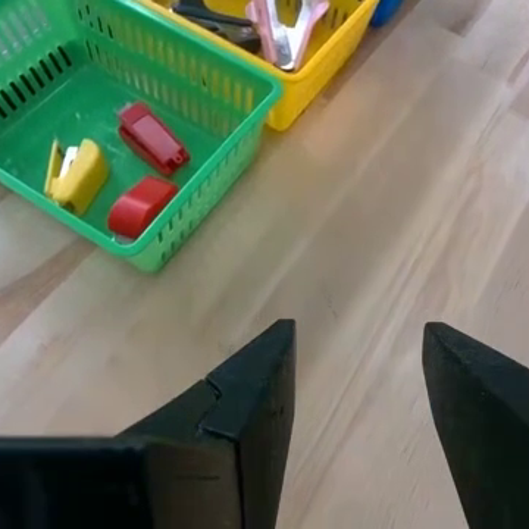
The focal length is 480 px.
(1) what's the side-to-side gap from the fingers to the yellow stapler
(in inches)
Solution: 5.2 inches left
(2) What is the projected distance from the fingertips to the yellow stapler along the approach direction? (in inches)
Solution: 5.5 inches
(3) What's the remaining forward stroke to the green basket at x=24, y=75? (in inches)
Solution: 7.2 inches
